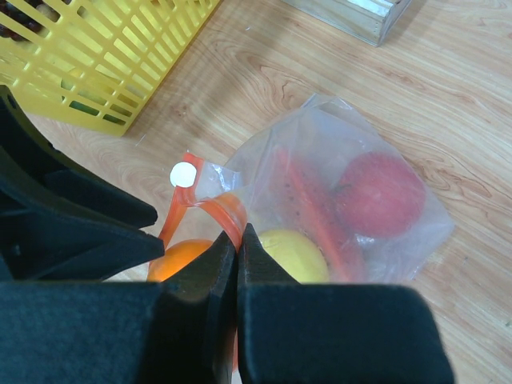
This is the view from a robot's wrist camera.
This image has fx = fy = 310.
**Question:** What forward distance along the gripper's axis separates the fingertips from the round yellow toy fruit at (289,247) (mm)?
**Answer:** 83

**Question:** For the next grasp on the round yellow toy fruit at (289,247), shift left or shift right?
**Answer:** right

